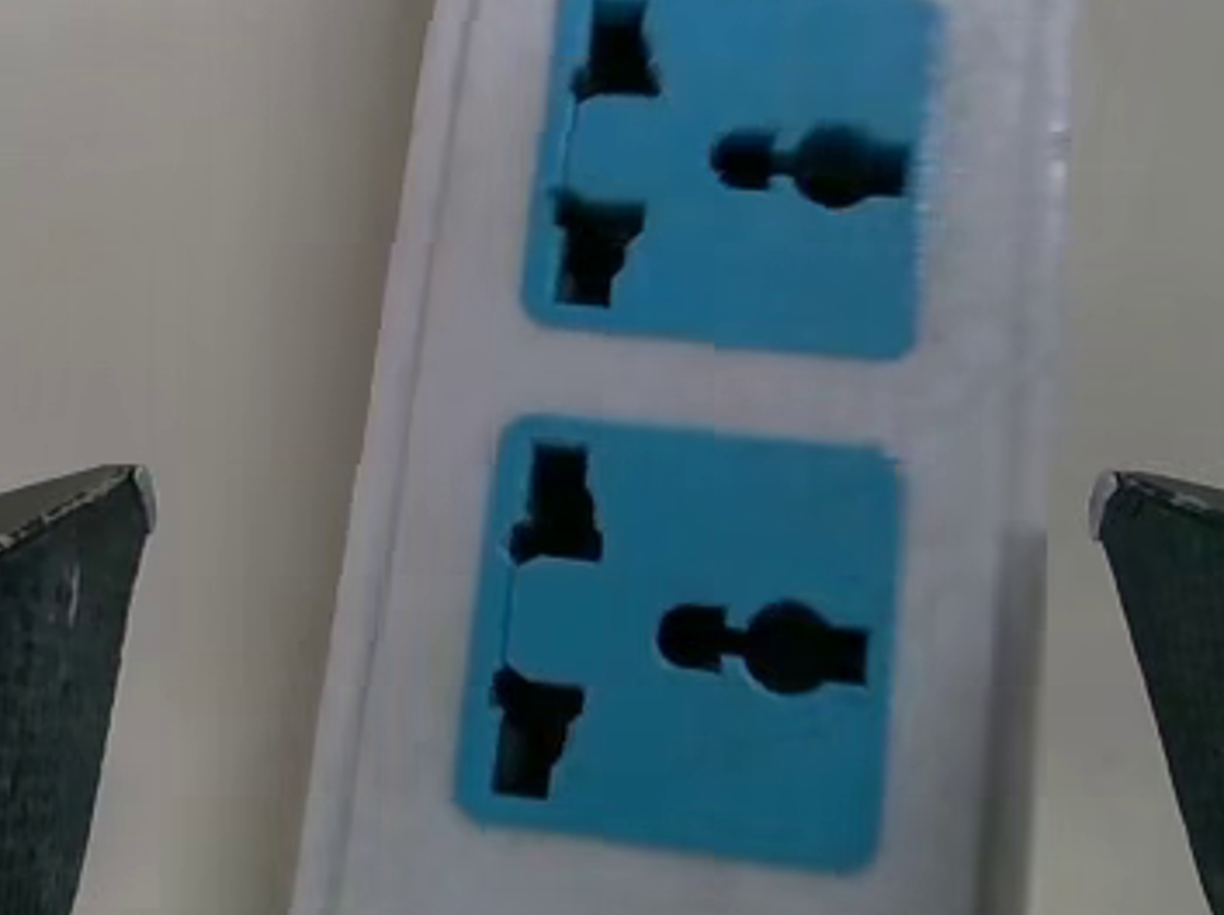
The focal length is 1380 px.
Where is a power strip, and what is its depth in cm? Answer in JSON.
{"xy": [657, 909], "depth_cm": 9.0}
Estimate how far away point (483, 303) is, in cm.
10.1
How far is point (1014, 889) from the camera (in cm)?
9.2
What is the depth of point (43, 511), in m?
0.084
